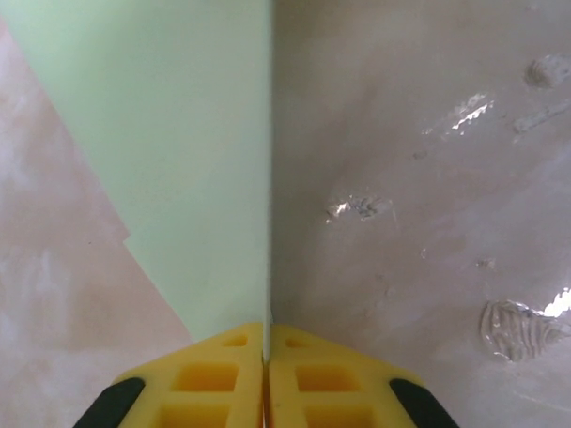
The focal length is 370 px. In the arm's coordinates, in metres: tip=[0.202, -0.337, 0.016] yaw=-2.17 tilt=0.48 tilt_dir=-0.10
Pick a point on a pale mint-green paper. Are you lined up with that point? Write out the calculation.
Pale mint-green paper: at (152, 66)
Where the gripper would land: (273, 331)
Error right in the picture ≈ -0.036 m
Error up in the picture ≈ 0.074 m
Picture right, in the arm's axes = (cos(yaw), sin(yaw)) = (cos(-2.17), sin(-2.17)) = (-0.564, -0.826)
Picture up, in the arm's axes = (-sin(yaw), cos(yaw)) = (0.826, -0.564)
Move = error right · picture right + error up · picture up = -0.036 · (-0.564, -0.826) + 0.074 · (0.826, -0.564) = (0.081, -0.012) m
New position = tip + move = (0.202, -0.337) + (0.081, -0.012) = (0.283, -0.349) m
Distance to move = √(0.081² + (-0.012)²) = 0.082 m
Lined up (within 0.02 m)? 0.082 ≥ 0.02, so no
